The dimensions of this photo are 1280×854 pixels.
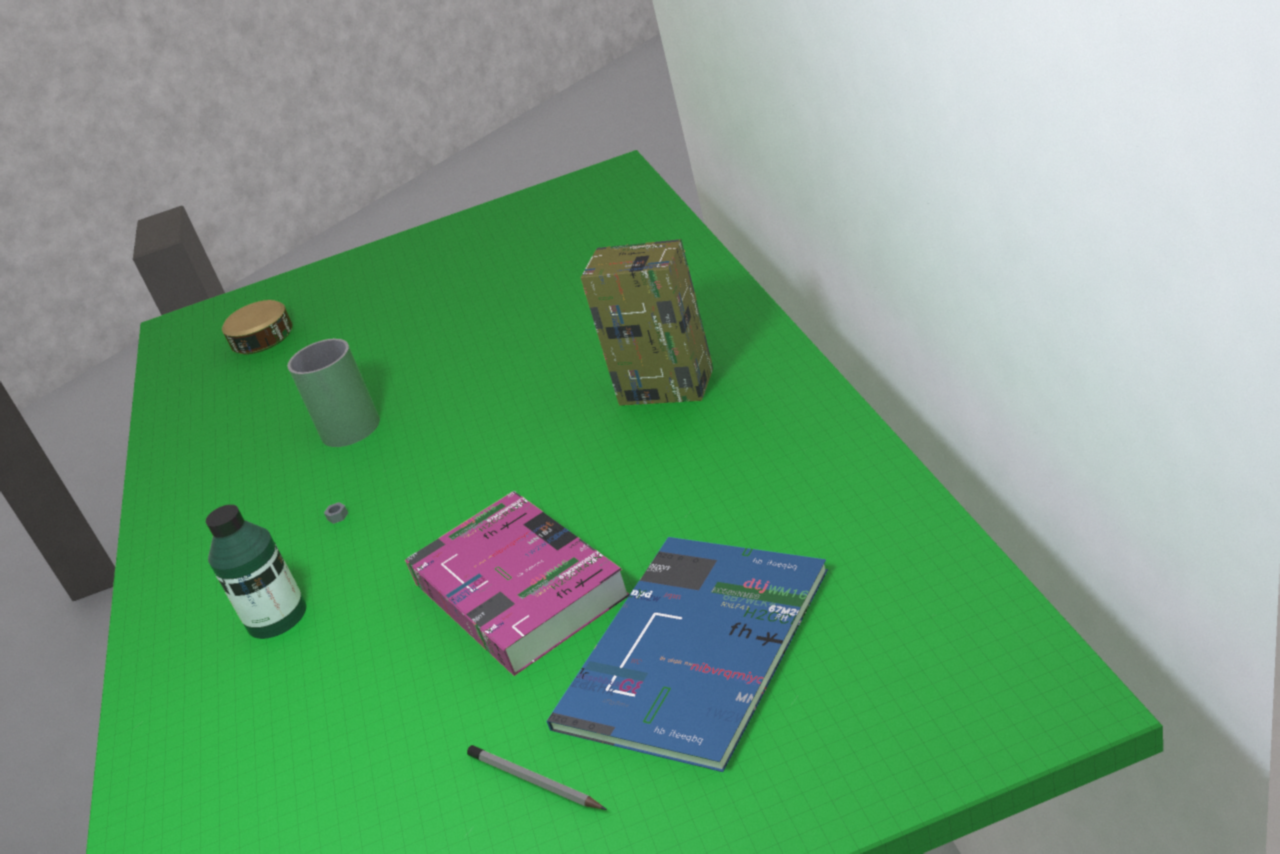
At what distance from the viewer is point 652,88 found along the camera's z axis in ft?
16.05

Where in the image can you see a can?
(257, 327)

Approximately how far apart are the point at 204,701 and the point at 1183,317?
0.84 meters

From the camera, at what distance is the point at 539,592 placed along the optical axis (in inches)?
42.71

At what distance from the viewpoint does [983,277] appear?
1.08 meters

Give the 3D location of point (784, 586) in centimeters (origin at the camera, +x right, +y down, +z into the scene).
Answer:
(11.8, 13.0, 104.6)

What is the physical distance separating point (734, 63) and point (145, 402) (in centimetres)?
84.6

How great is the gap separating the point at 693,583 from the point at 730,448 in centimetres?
20.3

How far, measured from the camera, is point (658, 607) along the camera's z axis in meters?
1.06

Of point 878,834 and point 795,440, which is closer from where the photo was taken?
point 878,834

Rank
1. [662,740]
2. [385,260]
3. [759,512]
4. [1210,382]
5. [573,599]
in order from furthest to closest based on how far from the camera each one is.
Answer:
[385,260]
[759,512]
[573,599]
[662,740]
[1210,382]

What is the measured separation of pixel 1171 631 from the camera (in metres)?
0.98

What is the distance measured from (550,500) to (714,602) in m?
0.25

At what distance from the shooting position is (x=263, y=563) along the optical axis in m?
1.14

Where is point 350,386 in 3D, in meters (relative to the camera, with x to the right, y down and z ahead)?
(-0.313, -0.044, 1.392)

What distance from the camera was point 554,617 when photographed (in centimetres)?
106.1

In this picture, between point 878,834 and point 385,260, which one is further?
point 385,260

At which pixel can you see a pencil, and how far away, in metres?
(533, 777), 0.949 metres

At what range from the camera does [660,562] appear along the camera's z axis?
3.637ft
